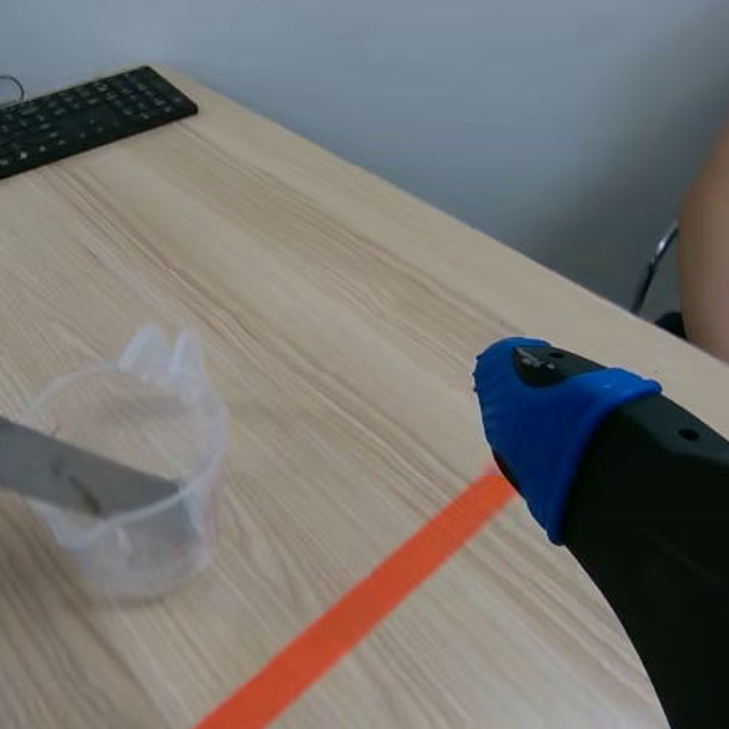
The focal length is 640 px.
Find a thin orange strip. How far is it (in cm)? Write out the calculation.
Pixel: (344, 624)
Edge pixels: (341, 598), (370, 631)
Apparent size = sqrt((370 - 341)^2 + (631 - 598)^2) = 44 px
Actual size ≈ 2.0 cm
Distance = focal length * actual size / apparent size = 640 * 2.0 / 44 = 29.1 cm
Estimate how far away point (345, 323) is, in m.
0.446
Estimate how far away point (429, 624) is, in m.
0.298
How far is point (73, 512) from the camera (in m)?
0.255
